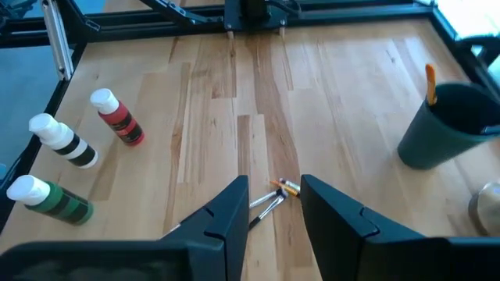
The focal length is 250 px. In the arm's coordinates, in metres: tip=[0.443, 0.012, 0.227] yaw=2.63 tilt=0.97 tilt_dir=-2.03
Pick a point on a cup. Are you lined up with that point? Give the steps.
Cup: pixel (445, 131)
Going straight down, the gripper lands at: (279, 267)
Gap right in the picture: about 0.183 m
Gap up in the picture: about 0.114 m
Picture right, in the arm's axes = (cos(yaw), sin(yaw)) = (cos(2.63), sin(2.63)) = (-0.872, 0.490)
Picture up, in the arm's axes = (-sin(yaw), cos(yaw)) = (-0.490, -0.872)
Move = gap right * picture right + gap up * picture up = 0.183 * (-0.872, 0.490) + 0.114 * (-0.490, -0.872) = (-0.215, -0.010) m
Target = tip + move = (0.443, 0.012) + (-0.215, -0.010) = (0.228, 0.002) m
Length of the move = sqrt((-0.215)^2 + (-0.010)^2) = 0.215 m
Lined up (within 0.02 m)? 0.215 >= 0.02, so no
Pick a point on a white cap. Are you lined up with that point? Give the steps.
White cap: pixel (28, 190)
Going straight down, the gripper lands at: (279, 267)
Gap right in the picture: about -0.252 m
Gap up in the picture: about 0.055 m
Picture right, in the arm's axes = (cos(yaw), sin(yaw)) = (cos(2.63), sin(2.63)) = (-0.872, 0.490)
Picture up, in the arm's axes = (-sin(yaw), cos(yaw)) = (-0.490, -0.872)
Move = gap right * picture right + gap up * picture up = -0.252 * (-0.872, 0.490) + 0.055 * (-0.490, -0.872) = (0.193, -0.171) m
Target = tip + move = (0.443, 0.012) + (0.193, -0.171) = (0.636, -0.159) m
Length of the move = sqrt(0.193^2 + (-0.171)^2) = 0.258 m
Lined up (within 0.02 m)? 0.258 >= 0.02, so no
